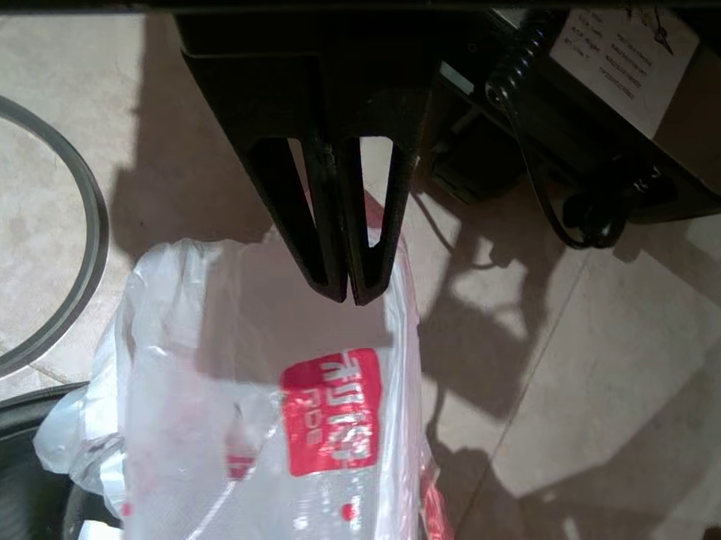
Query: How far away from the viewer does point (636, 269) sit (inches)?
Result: Point (636, 269) sits about 22.7 inches away.
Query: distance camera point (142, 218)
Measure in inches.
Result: Maybe 17.7 inches.
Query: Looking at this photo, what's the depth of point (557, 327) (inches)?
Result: Approximately 21.3 inches.
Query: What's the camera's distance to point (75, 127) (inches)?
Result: Looks like 17.5 inches.
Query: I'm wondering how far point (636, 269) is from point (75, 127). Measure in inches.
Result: Best guess: 24.5 inches.
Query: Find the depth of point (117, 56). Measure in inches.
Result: Roughly 18.2 inches from the viewpoint.
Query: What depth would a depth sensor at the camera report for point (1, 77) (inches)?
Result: It's about 17.2 inches away.
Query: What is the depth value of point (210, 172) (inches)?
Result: It's about 18.5 inches away.
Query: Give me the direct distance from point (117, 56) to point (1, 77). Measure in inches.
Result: Close to 3.8 inches.
